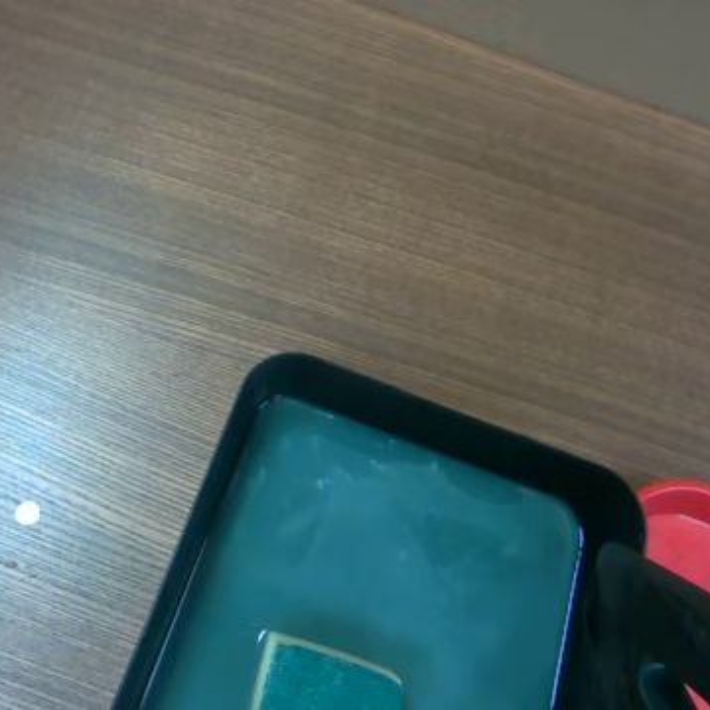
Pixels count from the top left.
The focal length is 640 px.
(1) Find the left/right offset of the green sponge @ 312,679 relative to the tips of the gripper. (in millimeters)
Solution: Right: 17 mm
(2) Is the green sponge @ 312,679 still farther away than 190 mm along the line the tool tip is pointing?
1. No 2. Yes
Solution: 1.
